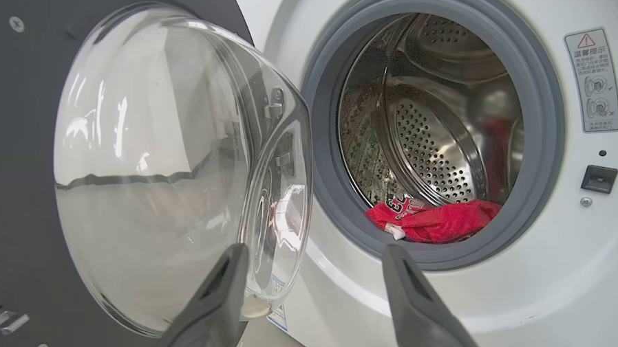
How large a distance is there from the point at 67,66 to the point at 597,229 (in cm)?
42.8

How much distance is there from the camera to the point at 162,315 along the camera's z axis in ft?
0.871

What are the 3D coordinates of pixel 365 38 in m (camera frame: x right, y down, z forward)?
(0.076, -0.180, 0.487)

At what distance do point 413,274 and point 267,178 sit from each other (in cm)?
28.7

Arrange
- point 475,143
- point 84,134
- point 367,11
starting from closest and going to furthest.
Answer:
point 84,134
point 367,11
point 475,143

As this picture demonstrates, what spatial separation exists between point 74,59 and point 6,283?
0.432 feet

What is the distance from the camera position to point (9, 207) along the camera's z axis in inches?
6.42

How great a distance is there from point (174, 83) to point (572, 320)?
1.386ft

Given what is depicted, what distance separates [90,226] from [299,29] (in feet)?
1.256

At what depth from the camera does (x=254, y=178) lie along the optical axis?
35.1 cm

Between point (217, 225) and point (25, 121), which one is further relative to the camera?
point (217, 225)

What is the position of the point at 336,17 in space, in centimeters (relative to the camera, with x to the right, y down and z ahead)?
(3.2, -18.8, 44.3)

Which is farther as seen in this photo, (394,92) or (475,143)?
(394,92)

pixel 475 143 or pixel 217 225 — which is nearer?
pixel 217 225

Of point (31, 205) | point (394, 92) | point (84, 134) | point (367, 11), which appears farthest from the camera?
point (394, 92)

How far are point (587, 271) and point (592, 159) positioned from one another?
10.6 centimetres

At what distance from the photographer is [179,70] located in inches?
10.88

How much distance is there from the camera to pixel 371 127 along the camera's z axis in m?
0.833

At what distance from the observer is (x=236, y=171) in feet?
1.082

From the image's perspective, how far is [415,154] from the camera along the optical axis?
82.8cm

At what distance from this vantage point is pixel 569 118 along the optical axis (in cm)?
30.0

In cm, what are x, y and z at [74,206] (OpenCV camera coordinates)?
(-14.3, 2.0, 19.9)

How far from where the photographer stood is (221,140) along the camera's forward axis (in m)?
0.313
